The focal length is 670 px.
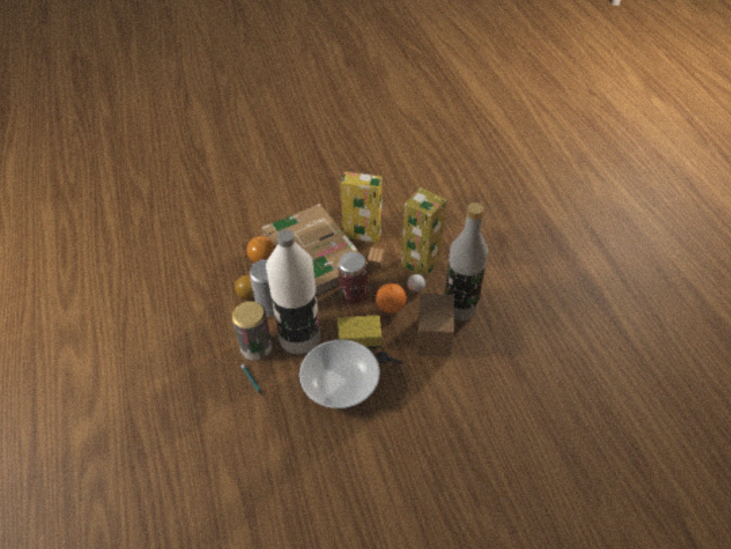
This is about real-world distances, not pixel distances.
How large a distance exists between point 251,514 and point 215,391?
0.271 m

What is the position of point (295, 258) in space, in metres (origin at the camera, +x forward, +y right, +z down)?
(1.233, -0.129, -0.028)

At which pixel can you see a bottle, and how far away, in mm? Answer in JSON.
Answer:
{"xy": [293, 295], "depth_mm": 1274}

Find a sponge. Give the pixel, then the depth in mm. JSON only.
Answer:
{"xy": [361, 330], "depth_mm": 1408}

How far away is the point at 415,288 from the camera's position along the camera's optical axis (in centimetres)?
150.3

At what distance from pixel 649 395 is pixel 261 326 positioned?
786 mm

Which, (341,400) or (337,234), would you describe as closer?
(341,400)

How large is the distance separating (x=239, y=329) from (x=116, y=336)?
315 mm

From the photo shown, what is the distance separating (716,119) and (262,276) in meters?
1.411

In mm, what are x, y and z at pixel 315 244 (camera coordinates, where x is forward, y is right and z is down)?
(1585, -118, -71)

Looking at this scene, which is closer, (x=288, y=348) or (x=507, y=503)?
(x=507, y=503)

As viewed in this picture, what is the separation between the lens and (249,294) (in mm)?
1486

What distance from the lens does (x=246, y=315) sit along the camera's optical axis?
1334 millimetres

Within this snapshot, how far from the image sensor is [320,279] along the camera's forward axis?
4.966ft

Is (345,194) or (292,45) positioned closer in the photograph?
(345,194)

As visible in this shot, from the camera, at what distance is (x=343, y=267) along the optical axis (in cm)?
142.8

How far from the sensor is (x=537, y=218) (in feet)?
5.509

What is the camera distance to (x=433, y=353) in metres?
1.403

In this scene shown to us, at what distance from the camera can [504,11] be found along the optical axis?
235.5cm

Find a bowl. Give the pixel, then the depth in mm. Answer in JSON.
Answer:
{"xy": [339, 373], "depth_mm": 1382}
